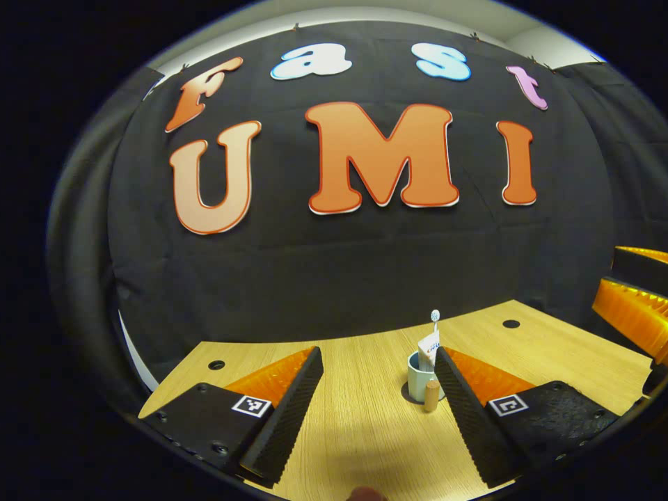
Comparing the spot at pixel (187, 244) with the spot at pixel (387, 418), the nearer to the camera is the spot at pixel (387, 418).
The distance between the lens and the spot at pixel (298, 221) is 51.0 centimetres.
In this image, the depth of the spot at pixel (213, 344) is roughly 59.9 centimetres.
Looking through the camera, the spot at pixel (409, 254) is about 53.3 centimetres away.
